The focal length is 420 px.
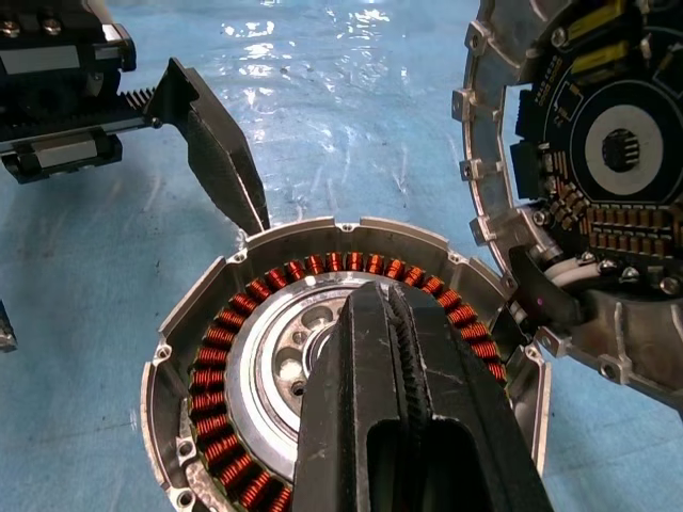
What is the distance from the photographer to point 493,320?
11.9 cm

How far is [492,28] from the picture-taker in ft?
0.327

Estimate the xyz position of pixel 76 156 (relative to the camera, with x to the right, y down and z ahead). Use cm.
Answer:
(-9.7, -3.7, 15.5)

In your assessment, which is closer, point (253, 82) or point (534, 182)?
point (534, 182)

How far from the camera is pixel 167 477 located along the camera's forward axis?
0.294ft

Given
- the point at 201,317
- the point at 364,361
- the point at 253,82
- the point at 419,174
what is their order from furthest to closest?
the point at 253,82 → the point at 419,174 → the point at 201,317 → the point at 364,361

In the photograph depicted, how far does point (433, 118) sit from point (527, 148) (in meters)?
0.149

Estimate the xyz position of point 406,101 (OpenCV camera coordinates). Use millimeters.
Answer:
(42, -94, 256)

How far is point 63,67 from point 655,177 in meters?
0.169

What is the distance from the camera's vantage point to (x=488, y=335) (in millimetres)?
114

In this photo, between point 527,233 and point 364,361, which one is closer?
point 364,361

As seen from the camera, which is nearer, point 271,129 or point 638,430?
point 638,430

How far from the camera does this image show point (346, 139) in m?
0.226

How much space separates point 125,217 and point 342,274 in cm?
10.8

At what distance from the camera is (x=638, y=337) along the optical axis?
0.081m

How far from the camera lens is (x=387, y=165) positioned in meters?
0.211

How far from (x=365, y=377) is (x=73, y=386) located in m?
0.107

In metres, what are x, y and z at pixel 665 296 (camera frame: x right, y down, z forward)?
(0.061, 0.007, 0.077)

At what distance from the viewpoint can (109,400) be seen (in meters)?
0.123

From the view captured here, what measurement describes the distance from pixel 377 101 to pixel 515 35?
0.170m

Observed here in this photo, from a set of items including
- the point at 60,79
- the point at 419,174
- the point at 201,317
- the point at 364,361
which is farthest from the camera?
the point at 419,174

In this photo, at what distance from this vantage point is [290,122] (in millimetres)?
237
